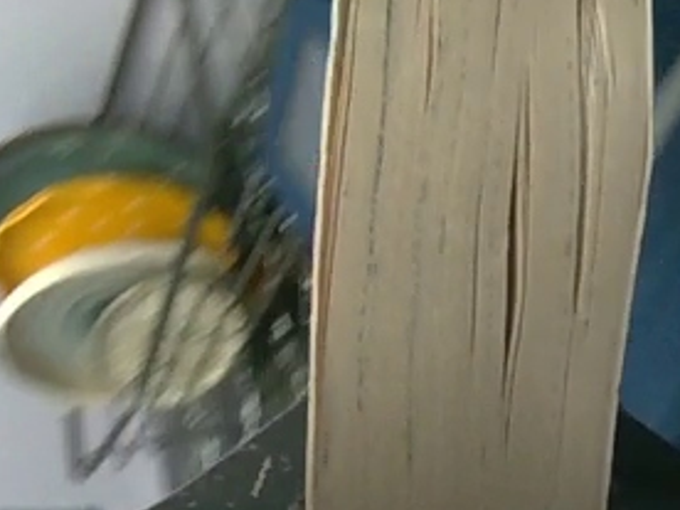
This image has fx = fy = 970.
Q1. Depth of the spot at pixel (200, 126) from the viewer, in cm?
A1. 85.6 centimetres.

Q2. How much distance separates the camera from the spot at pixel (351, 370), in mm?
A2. 80 millimetres.

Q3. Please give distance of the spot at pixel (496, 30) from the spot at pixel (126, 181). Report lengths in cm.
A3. 70.4 centimetres.

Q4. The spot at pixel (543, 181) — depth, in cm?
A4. 7.9 centimetres.

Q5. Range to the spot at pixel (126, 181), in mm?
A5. 762 millimetres.

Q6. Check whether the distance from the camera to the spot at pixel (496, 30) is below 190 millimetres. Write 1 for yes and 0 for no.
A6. 1

